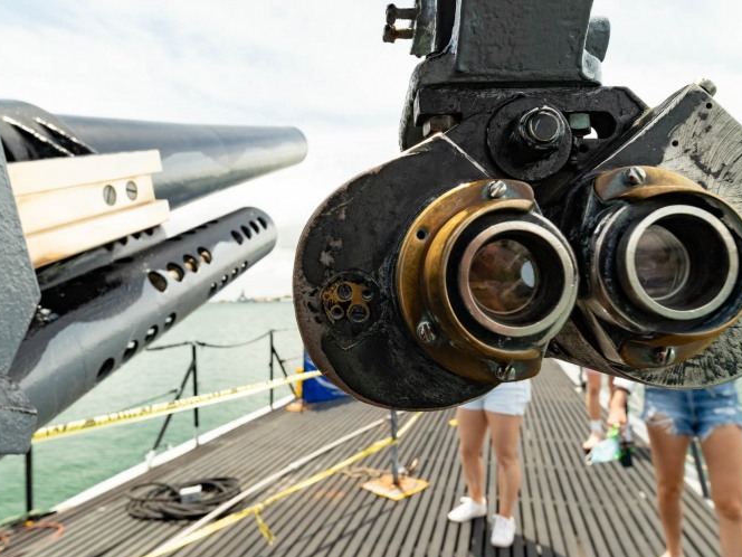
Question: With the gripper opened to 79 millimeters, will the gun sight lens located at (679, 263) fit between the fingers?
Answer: yes

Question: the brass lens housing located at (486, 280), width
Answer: My estimate is 71 millimeters.

